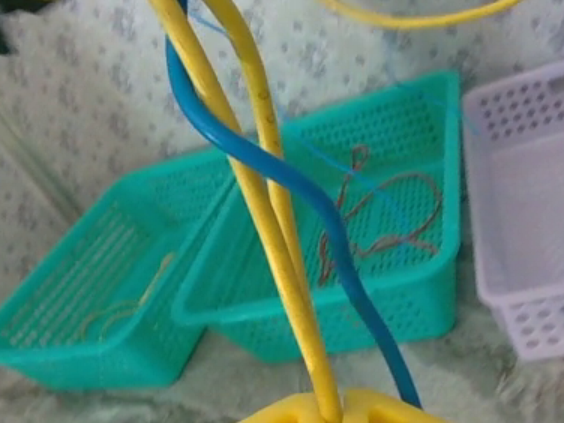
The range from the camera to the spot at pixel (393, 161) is 28.8 inches.
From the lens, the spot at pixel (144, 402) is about 24.3 inches away.
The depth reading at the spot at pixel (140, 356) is 22.4 inches.
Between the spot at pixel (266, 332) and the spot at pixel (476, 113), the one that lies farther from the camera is the spot at pixel (476, 113).
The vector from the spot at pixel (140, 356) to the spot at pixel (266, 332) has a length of 5.4 inches.
